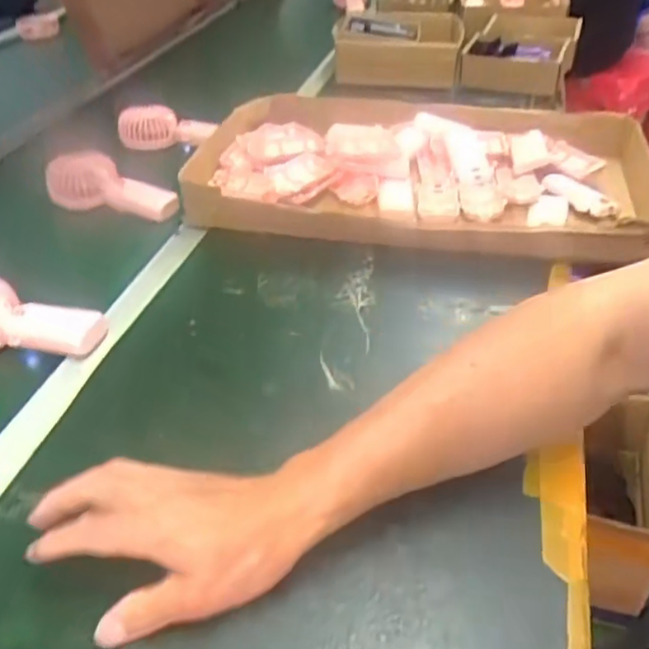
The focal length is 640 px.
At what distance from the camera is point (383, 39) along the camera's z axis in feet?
3.58

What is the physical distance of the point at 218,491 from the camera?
388mm

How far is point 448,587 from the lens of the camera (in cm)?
39.2

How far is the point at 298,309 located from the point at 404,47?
663 millimetres

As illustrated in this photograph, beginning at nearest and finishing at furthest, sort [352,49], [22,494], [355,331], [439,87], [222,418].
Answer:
[22,494] < [222,418] < [355,331] < [352,49] < [439,87]

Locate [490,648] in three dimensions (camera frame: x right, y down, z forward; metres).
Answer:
(0.093, 0.182, 0.364)

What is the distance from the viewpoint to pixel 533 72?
109.5 centimetres

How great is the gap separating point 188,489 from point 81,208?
0.54m

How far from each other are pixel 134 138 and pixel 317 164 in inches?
12.77

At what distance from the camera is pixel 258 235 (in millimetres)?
708

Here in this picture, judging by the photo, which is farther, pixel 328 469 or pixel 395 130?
pixel 395 130

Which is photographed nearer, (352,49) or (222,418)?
(222,418)

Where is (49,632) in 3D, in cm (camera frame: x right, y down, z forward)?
(-16.4, 18.4, 38.2)

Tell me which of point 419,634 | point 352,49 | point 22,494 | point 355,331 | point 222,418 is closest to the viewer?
point 419,634

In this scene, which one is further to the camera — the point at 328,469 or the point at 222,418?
the point at 222,418

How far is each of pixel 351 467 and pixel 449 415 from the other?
0.223 feet

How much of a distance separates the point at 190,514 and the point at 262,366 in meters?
0.20

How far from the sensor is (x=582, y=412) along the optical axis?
41.8cm

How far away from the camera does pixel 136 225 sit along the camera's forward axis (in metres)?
0.80

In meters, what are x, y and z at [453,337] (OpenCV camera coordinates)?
(0.117, 0.012, 0.587)

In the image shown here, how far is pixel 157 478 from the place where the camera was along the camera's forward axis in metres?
0.40

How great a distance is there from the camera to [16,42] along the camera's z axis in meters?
1.52

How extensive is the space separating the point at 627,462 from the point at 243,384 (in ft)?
2.89
